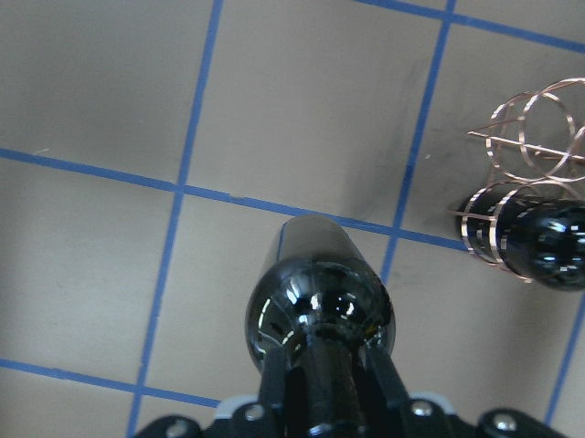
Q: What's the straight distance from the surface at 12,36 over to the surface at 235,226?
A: 313 mm
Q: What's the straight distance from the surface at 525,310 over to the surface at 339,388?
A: 442 mm
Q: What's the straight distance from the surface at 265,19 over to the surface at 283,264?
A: 338 mm
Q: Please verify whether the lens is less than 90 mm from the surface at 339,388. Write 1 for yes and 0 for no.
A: 0
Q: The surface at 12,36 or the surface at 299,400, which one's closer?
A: The surface at 299,400
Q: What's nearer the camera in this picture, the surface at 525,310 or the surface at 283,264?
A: The surface at 283,264
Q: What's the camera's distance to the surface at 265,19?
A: 453 mm
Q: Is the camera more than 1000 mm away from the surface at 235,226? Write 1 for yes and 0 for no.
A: 0
